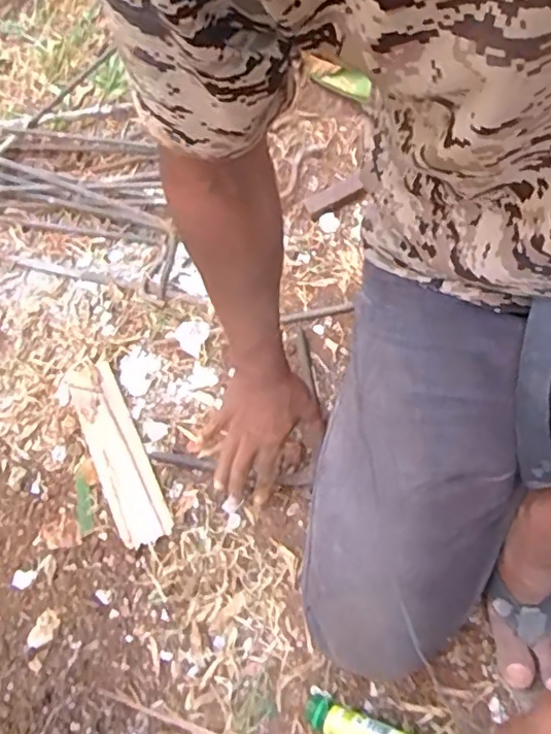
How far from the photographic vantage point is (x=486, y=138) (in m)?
0.255

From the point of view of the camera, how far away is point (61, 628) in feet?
2.154

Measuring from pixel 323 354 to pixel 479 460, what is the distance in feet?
1.123

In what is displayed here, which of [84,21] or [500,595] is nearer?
[500,595]

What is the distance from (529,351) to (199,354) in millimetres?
490

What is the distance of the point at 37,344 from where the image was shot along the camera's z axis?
2.808 ft

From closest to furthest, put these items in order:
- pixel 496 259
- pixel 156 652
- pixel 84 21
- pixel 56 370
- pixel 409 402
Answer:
pixel 496 259 < pixel 409 402 < pixel 156 652 < pixel 56 370 < pixel 84 21

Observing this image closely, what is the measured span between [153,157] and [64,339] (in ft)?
1.134

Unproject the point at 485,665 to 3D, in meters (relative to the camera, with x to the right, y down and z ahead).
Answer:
(0.196, 0.278, 0.573)

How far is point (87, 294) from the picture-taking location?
2.897 ft

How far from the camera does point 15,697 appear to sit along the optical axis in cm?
62.0

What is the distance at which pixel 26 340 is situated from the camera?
0.860 m

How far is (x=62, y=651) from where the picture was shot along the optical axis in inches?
25.40

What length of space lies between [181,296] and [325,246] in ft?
0.692

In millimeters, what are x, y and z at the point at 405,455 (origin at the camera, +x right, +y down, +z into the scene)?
(100, 68, 469)

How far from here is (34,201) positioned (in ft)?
3.227

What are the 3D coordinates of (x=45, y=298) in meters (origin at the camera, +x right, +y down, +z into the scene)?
(-0.334, -0.100, 0.887)

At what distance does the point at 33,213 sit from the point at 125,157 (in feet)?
0.572

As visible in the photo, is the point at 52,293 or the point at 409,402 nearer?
the point at 409,402

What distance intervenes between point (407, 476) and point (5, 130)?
3.130 feet

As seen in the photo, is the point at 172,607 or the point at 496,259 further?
the point at 172,607

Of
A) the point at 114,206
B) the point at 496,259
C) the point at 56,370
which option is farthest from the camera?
the point at 114,206

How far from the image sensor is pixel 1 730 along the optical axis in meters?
0.600
